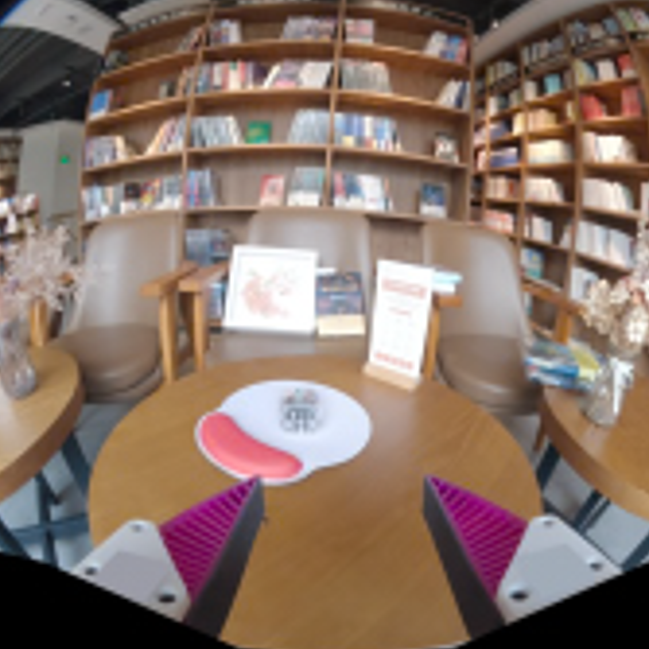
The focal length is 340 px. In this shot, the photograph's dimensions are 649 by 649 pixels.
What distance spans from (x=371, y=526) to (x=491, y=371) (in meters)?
0.758

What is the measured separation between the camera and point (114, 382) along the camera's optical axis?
786 millimetres

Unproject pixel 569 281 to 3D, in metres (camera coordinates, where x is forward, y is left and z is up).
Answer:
(2.120, -1.876, 0.376)

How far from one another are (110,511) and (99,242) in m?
1.210

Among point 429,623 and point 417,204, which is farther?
point 417,204

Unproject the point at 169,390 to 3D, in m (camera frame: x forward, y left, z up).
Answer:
(0.548, 0.276, -0.111)

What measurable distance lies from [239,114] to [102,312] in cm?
163.1

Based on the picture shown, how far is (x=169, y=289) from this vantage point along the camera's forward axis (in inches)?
34.65

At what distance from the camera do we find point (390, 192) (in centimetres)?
219.4

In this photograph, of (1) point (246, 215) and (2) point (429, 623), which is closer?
(2) point (429, 623)

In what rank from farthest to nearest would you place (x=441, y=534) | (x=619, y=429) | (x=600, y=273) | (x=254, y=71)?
(x=600, y=273) → (x=254, y=71) → (x=619, y=429) → (x=441, y=534)

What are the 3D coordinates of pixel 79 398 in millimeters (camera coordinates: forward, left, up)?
(518, 479, -129)

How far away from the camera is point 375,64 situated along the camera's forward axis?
5.289 ft

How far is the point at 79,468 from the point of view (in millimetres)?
587

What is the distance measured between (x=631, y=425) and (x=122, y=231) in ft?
5.597

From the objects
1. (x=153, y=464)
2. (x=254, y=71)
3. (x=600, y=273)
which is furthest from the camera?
(x=600, y=273)

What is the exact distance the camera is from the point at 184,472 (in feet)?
1.217

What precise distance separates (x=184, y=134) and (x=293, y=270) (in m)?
1.367

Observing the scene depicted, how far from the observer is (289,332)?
1115 mm

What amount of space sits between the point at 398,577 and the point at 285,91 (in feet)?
7.121

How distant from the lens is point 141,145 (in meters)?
1.933

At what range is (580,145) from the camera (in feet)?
5.505

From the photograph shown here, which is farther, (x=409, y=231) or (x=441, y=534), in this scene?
(x=409, y=231)
